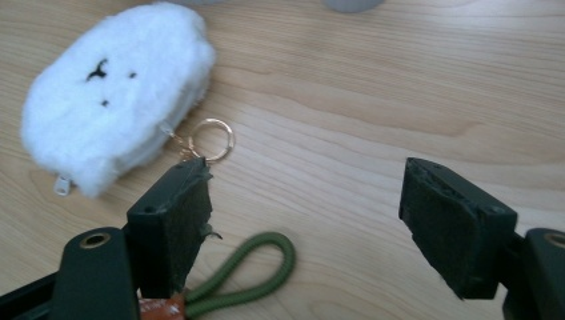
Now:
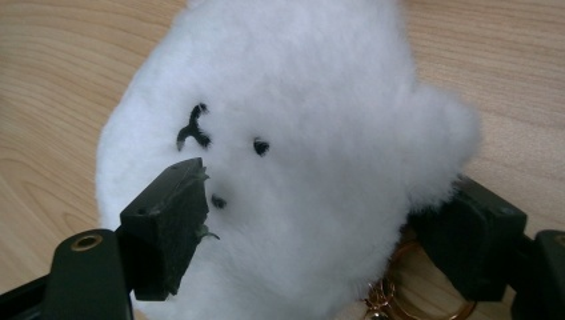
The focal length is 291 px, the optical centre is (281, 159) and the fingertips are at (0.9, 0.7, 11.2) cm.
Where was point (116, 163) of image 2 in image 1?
[44, 90]
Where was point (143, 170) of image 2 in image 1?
[61, 93]
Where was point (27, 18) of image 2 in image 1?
out of view
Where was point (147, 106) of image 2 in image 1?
[71, 60]
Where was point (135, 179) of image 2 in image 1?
[55, 97]
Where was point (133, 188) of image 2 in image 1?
[54, 102]
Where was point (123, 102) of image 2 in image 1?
[55, 60]
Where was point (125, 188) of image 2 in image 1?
[48, 102]
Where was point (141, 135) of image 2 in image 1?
[65, 75]
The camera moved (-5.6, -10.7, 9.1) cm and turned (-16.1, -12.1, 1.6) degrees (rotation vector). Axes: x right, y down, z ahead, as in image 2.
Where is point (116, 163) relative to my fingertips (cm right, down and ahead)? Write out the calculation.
Same point in image 1: (44, 90)
Lens distortion: small
With the camera's turn undone = (44, 90) rotated by (16.1, 12.1, -1.6) degrees = (112, 18)
Parallax in y = 18 - 163 = -145 px
Pixels from centre = 18 - 159 = -141 px
Depth = (focal length * move down - pixels from centre * move ahead) / parallax = (291 * (-10.7) - (-141) * 9.1) / (-145) = (-3113.7 - (-1283.1)) / (-145) = -1830.6 / (-145) = 12.6 cm
Right of the camera = (x - centre x) * depth / focal length = (116 - 281) * 12.6 / 291 = -7.1 cm
Down from the camera = (y - centre y) * depth / focal length = (163 - 159) * 12.6 / 291 = 0.2 cm
Offset = (right, down, depth) - fingertips = (-7.1, 0.2, 12.6) - (0.9, 0.7, 11.2) = (-8.0, -0.5, 1.4) cm
Would the fingertips close on that exact spot? no
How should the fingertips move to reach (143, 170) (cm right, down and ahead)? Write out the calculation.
Same point in image 1: (61, 93)
Lens distortion: small
With the camera's turn undone = (61, 93) rotated by (16.1, 12.1, -1.6) degrees = (127, 19)
Parallax in y = 19 - 170 = -151 px
Pixels from centre = 19 - 159 = -140 px
Depth = (focal length * move down - pixels from centre * move ahead) / parallax = (291 * (-10.7) - (-140) * 9.1) / (-151) = (-3113.7 - (-1274)) / (-151) = -1839.7 / (-151) = 12.2 cm
Right of the camera = (x - centre x) * depth / focal length = (143 - 281) * 12.2 / 291 = -5.8 cm
Down from the camera = (y - centre y) * depth / focal length = (170 - 159) * 12.2 / 291 = 0.5 cm
Offset = (right, down, depth) - fingertips = (-5.8, 0.5, 12.2) - (0.9, 0.7, 11.2) = (-6.7, -0.2, 1.0) cm
Would the fingertips close on that exact spot? no
